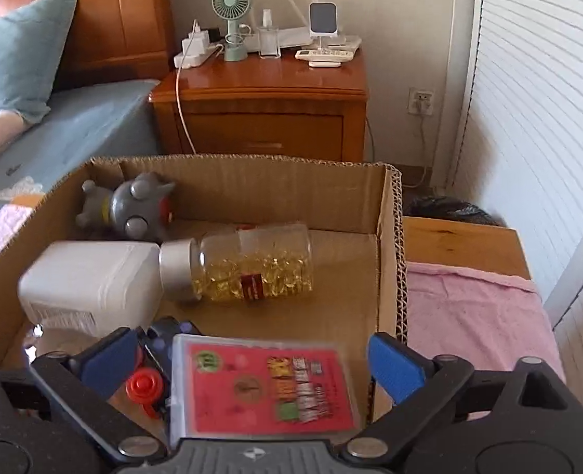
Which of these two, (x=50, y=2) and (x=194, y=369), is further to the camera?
(x=50, y=2)

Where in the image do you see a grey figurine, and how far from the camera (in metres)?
(135,206), 0.269 metres

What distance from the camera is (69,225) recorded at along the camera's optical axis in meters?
0.280

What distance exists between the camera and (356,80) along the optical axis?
775 mm

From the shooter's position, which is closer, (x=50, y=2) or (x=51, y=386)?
(x=51, y=386)

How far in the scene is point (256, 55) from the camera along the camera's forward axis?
36.68 inches

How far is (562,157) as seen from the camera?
0.529 m

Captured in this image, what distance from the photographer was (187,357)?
166 millimetres

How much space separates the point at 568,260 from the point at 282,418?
22.50 inches

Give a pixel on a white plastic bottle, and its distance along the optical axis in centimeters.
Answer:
(91, 284), 20.3 centimeters

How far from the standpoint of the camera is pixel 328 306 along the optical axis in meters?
0.245

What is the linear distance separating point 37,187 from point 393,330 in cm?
65.2

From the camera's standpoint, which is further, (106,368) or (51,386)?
(106,368)

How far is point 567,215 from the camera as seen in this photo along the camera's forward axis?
520 millimetres

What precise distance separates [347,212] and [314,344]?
12.3 cm

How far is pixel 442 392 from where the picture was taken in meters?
0.075

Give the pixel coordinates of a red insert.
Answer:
(262, 387)

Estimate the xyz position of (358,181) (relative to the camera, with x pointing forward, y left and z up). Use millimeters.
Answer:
(271, -48, 39)

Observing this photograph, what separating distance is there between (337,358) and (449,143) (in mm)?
1163

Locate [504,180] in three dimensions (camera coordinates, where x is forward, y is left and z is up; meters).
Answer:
(0.799, -0.498, 0.133)
